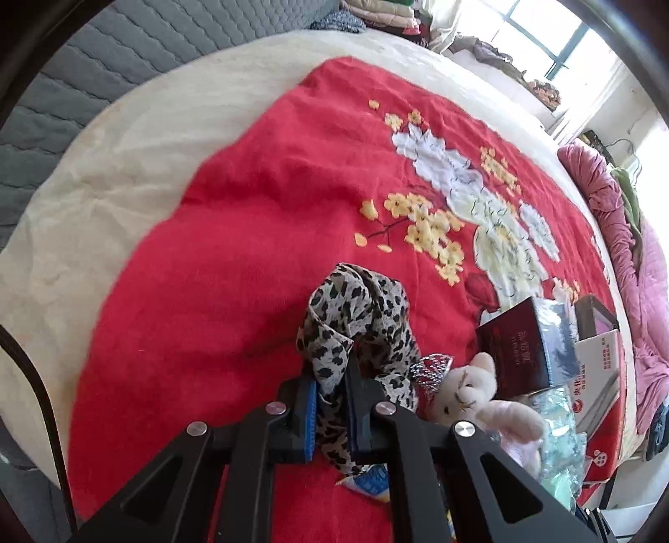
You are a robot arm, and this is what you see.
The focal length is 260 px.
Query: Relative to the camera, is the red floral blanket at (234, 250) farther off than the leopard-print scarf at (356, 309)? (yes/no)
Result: yes
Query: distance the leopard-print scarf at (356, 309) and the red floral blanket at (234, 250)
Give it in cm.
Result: It's about 9.4cm.
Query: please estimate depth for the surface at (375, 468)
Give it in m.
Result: That's 0.121m.
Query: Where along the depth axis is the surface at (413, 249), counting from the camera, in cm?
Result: 20.6cm.
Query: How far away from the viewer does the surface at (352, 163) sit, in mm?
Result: It's 224mm away.
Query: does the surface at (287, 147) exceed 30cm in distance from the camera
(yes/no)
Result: no
